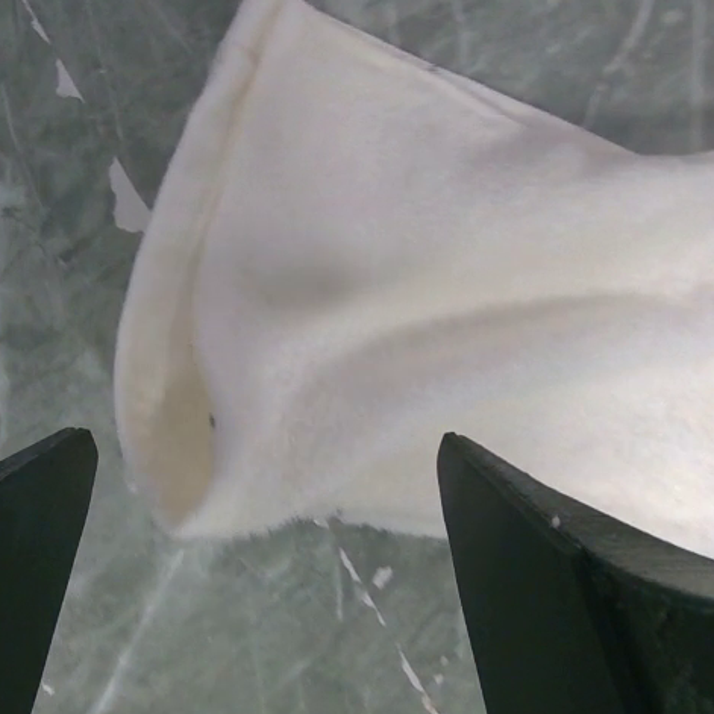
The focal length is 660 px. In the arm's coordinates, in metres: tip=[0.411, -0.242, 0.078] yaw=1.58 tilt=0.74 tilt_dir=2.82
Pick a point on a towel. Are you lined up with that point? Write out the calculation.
Towel: pixel (428, 269)
Going straight down, the gripper lands at: (223, 395)
Error right in the picture: about 0.064 m
Error up in the picture: about 0.037 m
Picture right, in the arm's axes = (cos(yaw), sin(yaw)) = (cos(1.58), sin(1.58)) = (-0.009, 1.000)
Picture up, in the arm's axes = (-sin(yaw), cos(yaw)) = (-1.000, -0.009)
Move = error right * picture right + error up * picture up = 0.064 * (-0.009, 1.000) + 0.037 * (-1.000, -0.009) = (-0.038, 0.064) m
Goal = tip + move = (0.411, -0.242) + (-0.038, 0.064) = (0.373, -0.178) m
Length of the move = sqrt((-0.038)^2 + 0.064^2) = 0.074 m
Lined up (within 0.02 m)? 0.074 >= 0.02, so no
